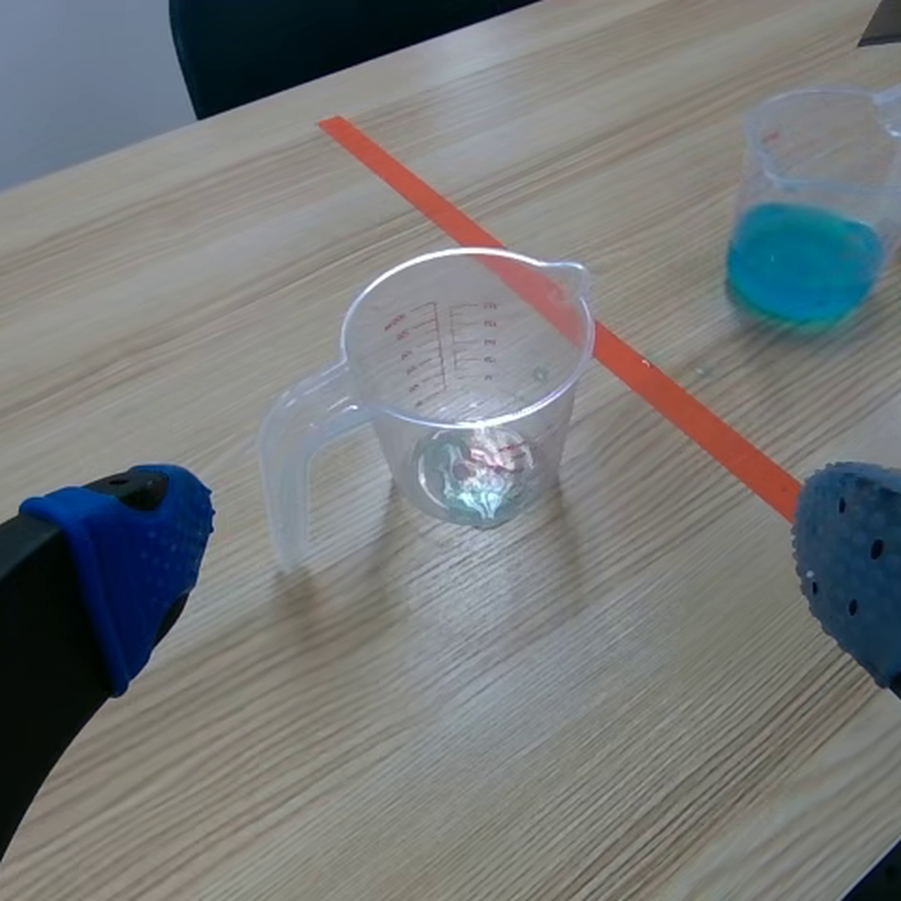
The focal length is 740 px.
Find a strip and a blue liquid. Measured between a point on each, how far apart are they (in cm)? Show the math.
Strip: pixel (742, 458), depth: about 33.9 cm
Blue liquid: pixel (804, 263), depth: about 36.0 cm
Offset in the image plane: about 10.4 cm
Depth offset = 36.0 - 33.9 = 2.1 cm
Total distance = sqrt(offset in the image plane^2 + depth offset^2) = sqrt(10.4^2 + 2.1^2) = 10.6 cm
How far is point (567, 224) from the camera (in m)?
0.45
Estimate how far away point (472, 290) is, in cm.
30.9
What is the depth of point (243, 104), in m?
0.61
